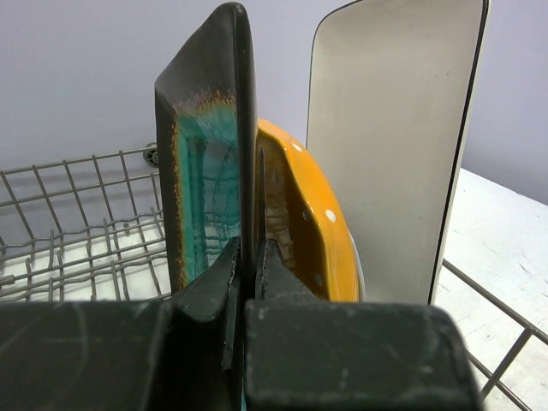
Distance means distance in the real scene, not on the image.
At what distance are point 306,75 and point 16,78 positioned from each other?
0.335 m

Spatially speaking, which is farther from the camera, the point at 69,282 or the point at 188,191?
the point at 69,282

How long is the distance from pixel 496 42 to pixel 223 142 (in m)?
0.583

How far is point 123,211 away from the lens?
1.389 feet

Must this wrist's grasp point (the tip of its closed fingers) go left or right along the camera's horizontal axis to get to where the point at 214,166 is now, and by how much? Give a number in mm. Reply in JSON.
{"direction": "left", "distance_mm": 21}

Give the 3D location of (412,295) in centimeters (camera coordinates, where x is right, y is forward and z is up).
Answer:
(10.0, 23.1, -6.0)

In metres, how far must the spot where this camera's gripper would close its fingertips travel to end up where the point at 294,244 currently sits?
0.034

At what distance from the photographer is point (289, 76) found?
45.5cm

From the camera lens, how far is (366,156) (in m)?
0.256

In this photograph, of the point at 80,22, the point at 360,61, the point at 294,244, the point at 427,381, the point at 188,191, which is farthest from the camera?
the point at 80,22

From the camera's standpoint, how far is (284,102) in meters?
0.470

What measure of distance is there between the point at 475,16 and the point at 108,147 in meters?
0.362

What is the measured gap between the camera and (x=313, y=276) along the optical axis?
160mm

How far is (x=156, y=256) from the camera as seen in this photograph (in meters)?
0.372

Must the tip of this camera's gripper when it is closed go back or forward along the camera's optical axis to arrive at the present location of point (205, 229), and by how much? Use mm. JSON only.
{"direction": "forward", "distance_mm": 48}

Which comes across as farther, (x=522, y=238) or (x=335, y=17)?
(x=522, y=238)

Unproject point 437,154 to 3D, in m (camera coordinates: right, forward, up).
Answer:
(0.101, 0.199, 0.032)

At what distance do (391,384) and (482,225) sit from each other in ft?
1.602

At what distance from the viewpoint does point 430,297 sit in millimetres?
219

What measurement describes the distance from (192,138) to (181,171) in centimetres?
3.6

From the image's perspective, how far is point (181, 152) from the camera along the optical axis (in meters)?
0.207

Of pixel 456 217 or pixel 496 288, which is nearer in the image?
pixel 496 288

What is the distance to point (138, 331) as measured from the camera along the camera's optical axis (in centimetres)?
3.4

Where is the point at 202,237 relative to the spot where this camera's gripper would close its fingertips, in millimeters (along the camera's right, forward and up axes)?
(-35, 57, -1)

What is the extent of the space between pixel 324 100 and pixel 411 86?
0.306ft

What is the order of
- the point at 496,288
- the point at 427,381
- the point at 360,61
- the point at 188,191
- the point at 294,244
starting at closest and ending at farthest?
the point at 427,381 → the point at 294,244 → the point at 188,191 → the point at 360,61 → the point at 496,288

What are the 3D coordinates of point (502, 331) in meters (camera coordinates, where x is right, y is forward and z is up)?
(0.213, 0.301, -0.112)
